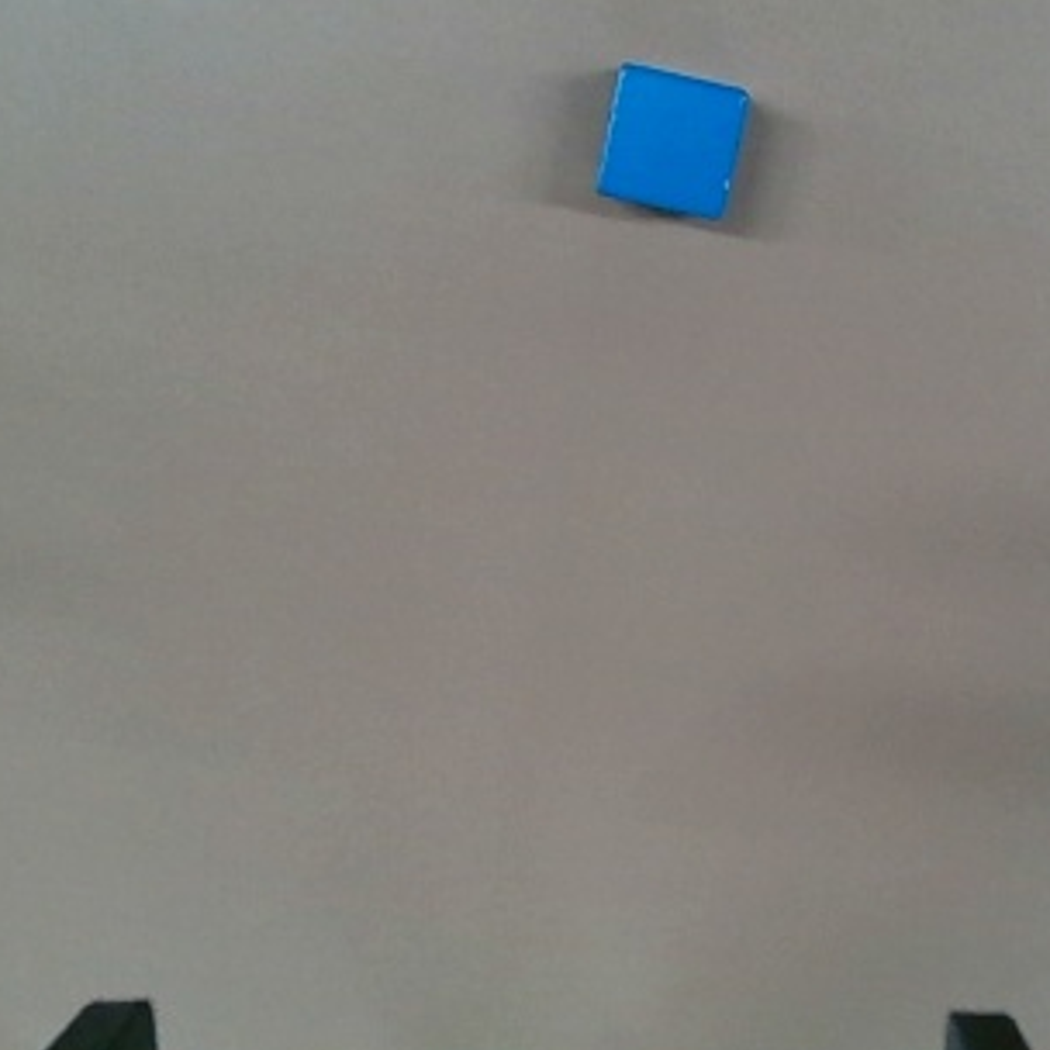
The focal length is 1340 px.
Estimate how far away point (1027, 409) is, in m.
0.58
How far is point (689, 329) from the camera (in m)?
0.58
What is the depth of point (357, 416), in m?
0.59
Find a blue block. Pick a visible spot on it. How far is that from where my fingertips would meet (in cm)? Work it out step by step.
Where the fingertips would meet: pixel (566, 1041), depth ≈ 16.4 cm
Blue block: pixel (671, 126), depth ≈ 50.6 cm
Forward = object depth − fingertip depth = 50.6 − 16.4 = 34.2 cm
Right of the fingertips ≈ 1.7 cm
Down from the fingertips ≈ -22.2 cm
Distance = √(forward² + right² + down²) = √(34.2² + 1.7² + (-22.2)²) = 40.8 cm
